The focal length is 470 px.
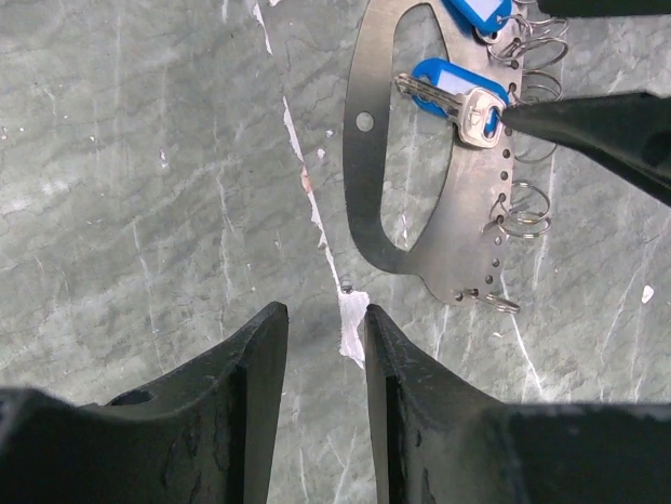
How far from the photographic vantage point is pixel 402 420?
6.5 centimetres

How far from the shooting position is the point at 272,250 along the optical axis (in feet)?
0.600

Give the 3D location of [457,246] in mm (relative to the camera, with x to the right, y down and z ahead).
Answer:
(55, -3, 210)

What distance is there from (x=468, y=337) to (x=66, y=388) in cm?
16.6

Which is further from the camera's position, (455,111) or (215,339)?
(455,111)

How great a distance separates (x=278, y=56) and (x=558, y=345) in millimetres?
192

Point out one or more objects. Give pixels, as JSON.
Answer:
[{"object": "white scrap", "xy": [353, 318]}]

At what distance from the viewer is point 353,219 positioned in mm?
193

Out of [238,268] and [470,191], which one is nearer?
[238,268]

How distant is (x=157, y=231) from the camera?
0.168 meters

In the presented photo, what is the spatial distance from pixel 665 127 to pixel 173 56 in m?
0.150

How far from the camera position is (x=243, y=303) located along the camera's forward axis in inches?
7.13

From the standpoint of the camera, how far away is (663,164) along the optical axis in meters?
0.101

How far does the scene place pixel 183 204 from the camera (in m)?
0.171

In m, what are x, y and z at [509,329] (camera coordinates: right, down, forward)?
(0.085, 0.038, 0.225)

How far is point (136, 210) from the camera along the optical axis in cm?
16.5

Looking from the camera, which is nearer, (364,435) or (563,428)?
(563,428)

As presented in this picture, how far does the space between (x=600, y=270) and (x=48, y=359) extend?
25.3cm
